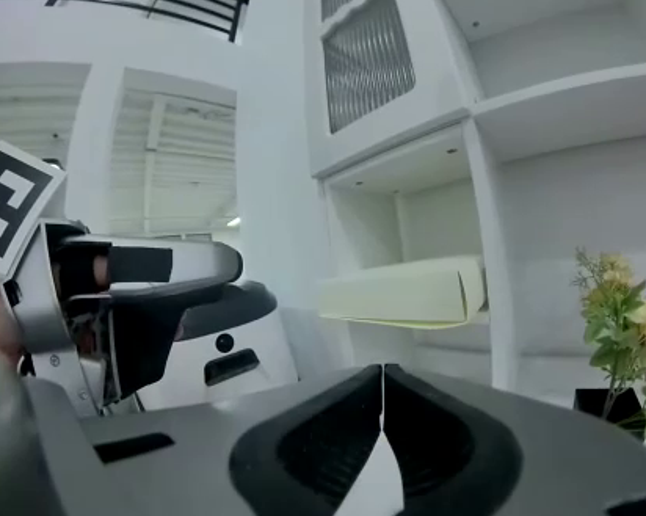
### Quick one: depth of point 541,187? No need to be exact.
0.31 m.

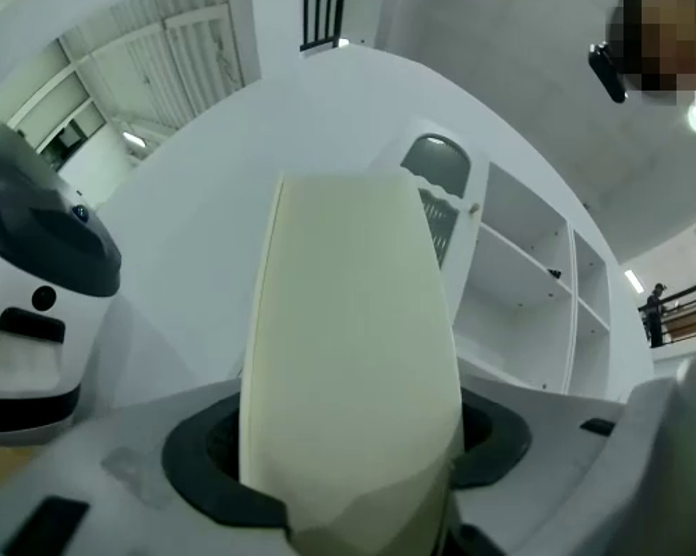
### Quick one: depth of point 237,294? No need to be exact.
0.58 m.

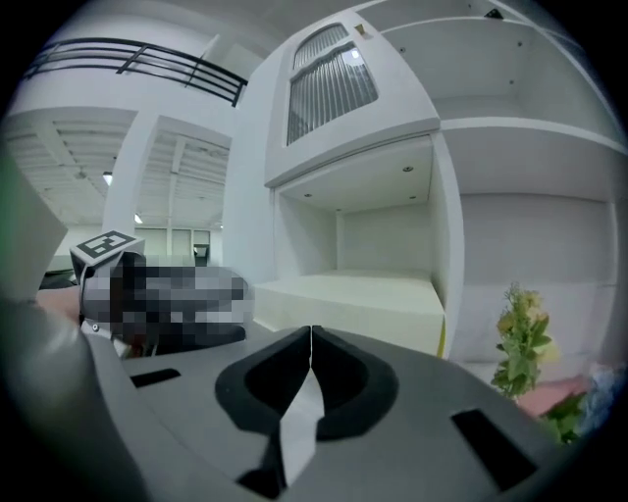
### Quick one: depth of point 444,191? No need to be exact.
0.12 m.

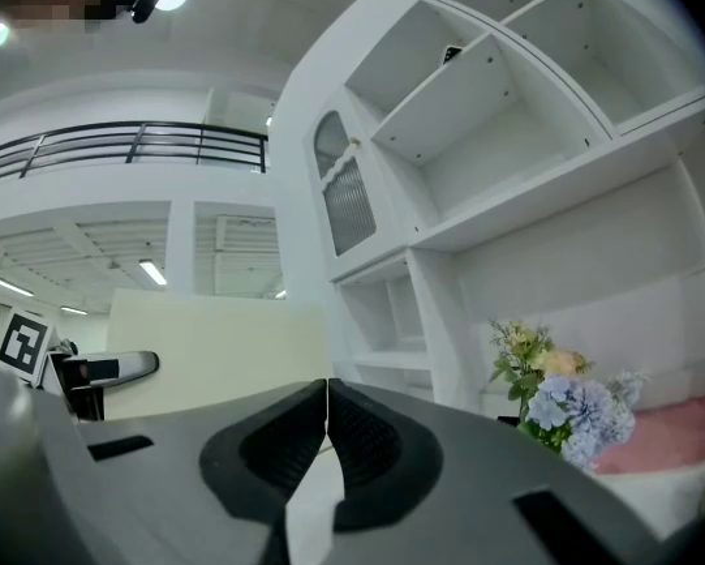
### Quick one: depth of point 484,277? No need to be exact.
0.49 m.

